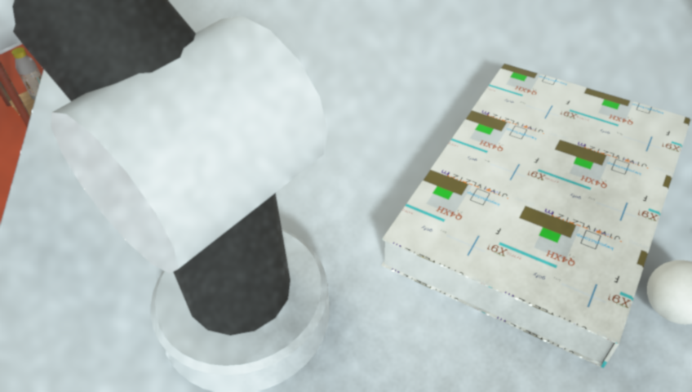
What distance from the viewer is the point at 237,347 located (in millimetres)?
369

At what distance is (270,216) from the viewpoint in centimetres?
32.6

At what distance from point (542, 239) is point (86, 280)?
337 mm

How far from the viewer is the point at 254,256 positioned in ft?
1.077

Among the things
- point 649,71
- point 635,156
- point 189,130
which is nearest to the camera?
point 189,130

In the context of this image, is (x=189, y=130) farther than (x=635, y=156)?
No

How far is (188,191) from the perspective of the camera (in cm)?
25.1

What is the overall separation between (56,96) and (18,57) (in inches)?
42.57

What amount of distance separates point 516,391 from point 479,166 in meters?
0.174

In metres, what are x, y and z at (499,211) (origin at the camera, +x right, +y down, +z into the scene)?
(0.113, 0.012, 0.439)

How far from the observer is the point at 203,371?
36.2 centimetres

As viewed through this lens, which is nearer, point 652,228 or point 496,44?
point 652,228

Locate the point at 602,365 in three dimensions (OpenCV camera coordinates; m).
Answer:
(0.167, 0.110, 0.388)

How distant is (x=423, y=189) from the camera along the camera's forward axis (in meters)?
0.456

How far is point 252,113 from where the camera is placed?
0.883 feet

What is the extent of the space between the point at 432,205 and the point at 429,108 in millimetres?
157

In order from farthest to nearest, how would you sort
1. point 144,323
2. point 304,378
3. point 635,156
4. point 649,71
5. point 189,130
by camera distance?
point 649,71
point 635,156
point 144,323
point 304,378
point 189,130

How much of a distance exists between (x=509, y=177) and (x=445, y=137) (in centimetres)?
9.7

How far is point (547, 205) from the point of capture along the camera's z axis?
1.450 ft

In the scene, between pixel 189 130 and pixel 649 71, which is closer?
pixel 189 130

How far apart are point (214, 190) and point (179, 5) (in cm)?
52.5

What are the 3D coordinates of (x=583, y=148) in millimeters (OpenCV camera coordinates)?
(192, -39, 482)

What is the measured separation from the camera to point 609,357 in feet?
1.244
